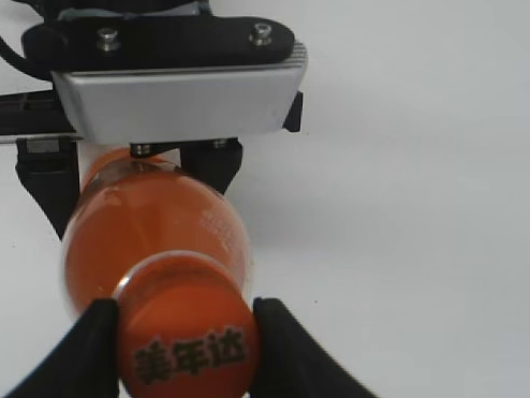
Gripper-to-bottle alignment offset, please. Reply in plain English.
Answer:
The sideways and vertical offset from the gripper's axis to the bottle is 7 millimetres to the left and 16 millimetres up.
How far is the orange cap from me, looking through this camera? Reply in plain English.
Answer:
The estimated depth of the orange cap from the camera is 100 millimetres.
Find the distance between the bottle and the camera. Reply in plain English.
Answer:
Measured from the camera, the bottle is 131 millimetres away.
